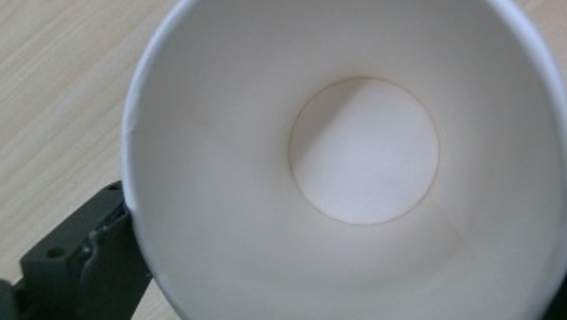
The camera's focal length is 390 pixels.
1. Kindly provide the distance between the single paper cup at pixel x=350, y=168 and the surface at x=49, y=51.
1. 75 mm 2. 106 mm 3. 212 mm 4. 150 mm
4.
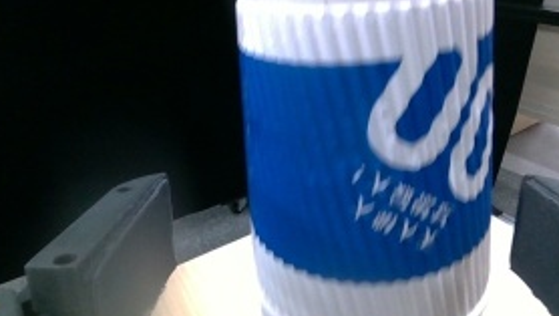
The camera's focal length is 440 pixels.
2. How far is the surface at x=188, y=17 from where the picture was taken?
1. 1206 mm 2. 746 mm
1.
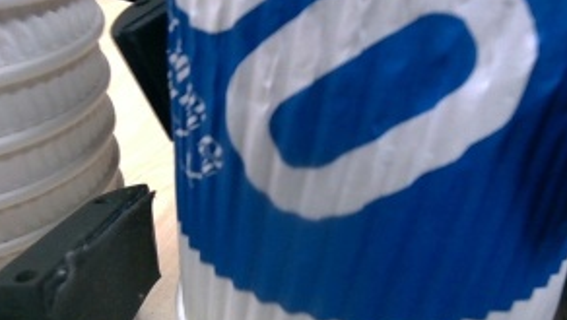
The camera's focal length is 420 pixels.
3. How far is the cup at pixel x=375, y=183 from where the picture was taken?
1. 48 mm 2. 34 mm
1.
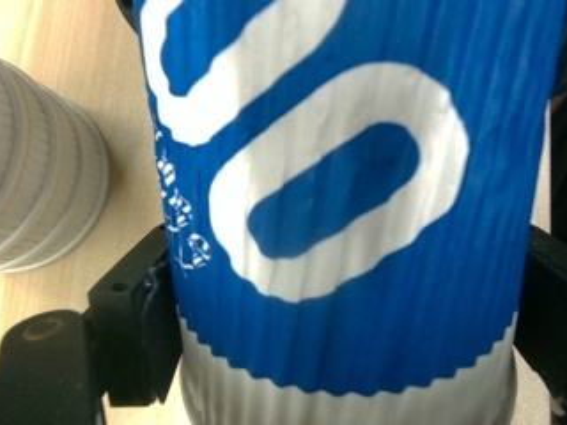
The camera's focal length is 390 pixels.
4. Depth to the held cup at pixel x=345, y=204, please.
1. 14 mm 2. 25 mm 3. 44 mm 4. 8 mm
3.
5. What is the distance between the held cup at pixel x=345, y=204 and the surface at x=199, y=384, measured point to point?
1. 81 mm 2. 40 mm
2.
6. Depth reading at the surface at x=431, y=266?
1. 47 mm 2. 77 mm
1.
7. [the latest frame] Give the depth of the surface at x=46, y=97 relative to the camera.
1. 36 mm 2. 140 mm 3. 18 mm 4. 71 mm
2.
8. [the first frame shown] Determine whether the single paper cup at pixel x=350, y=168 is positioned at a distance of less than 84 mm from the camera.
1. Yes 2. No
2.
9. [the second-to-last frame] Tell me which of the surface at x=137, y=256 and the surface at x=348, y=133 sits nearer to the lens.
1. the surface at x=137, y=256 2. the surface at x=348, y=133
2.
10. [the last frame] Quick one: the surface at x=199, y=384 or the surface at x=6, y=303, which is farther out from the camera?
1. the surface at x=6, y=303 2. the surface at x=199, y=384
1.
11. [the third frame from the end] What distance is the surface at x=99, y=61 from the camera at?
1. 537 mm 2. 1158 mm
2.
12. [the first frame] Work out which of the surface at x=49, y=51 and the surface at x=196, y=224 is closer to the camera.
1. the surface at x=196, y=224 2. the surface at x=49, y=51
1.
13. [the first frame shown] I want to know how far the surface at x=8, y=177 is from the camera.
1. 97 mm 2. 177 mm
2.
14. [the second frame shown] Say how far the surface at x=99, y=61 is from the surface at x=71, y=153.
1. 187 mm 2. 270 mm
2.
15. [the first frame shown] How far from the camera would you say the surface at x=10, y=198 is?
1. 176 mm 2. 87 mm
1.
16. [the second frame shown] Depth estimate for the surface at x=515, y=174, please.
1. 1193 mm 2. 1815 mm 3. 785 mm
2.
